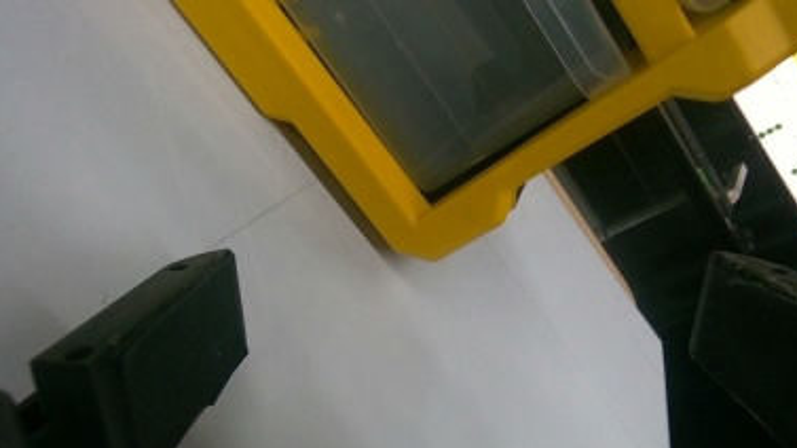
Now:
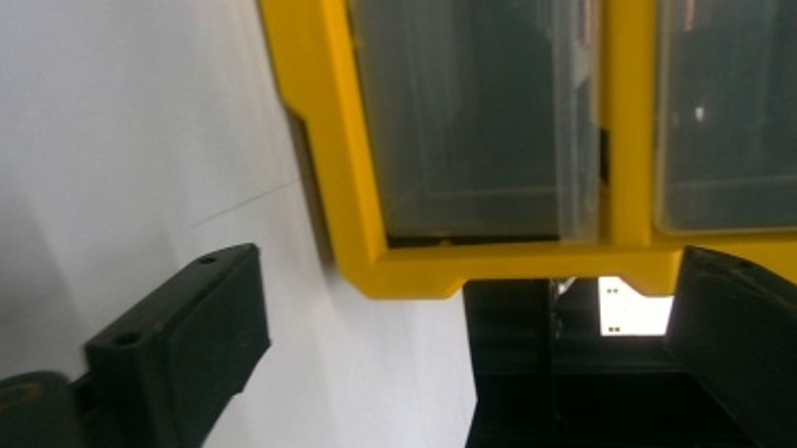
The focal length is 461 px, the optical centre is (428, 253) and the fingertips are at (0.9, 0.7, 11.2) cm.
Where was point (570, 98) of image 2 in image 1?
out of view
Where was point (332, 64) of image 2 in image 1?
[286, 61]
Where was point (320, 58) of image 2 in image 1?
[272, 59]
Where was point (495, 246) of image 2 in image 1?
[527, 139]
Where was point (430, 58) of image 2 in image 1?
out of view
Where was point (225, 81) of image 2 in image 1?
[197, 120]
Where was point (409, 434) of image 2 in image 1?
[574, 395]
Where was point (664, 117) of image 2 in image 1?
out of view
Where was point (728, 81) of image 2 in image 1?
out of view
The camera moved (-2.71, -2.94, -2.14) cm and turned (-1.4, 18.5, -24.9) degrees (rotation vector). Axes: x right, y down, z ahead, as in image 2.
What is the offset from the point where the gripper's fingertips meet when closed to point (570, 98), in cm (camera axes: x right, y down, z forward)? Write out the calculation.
Match in image 1: out of view, so can't triangulate
Depth ~ 13.8 cm
Right of the camera = (x - centre x) * depth / focal length = (570 - 428) * 13.8 / 461 = 4.3 cm
Down from the camera = (y - centre y) * depth / focal length = (98 - 253) * 13.8 / 461 = -4.6 cm
Offset = (right, down, depth) - fingertips = (4.3, -4.6, 13.8) - (0.9, 0.7, 11.2) = (3.4, -5.3, 2.6) cm
If I closed now, would that point be between the fingertips? no
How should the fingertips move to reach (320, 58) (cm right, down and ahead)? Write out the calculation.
Match in image 1: (272, 59)
Lens distortion: small
With the camera's turn undone = (272, 59) rotated by (1.4, -18.5, 24.9) degrees = (205, -74)
Parallax in y = -74 - 58 = -132 px
Pixels from centre = -74 - 253 = -327 px
Depth = (focal length * move down - pixels from centre * move ahead) / parallax = (461 * (-2.94) - (-327) * (-2.14)) / (-132) = (-1355.34 - 699.78) / (-132) = -2055.12 / (-132) = 15.6 cm
Right of the camera = (x - centre x) * depth / focal length = (320 - 428) * 15.6 / 461 = -3.7 cm
Down from the camera = (y - centre y) * depth / focal length = (58 - 253) * 15.6 / 461 = -6.6 cm
Offset = (right, down, depth) - fingertips = (-3.7, -6.6, 15.6) - (0.9, 0.7, 11.2) = (-4.6, -7.3, 4.4) cm
If I closed now, would that point be between the fingertips? no
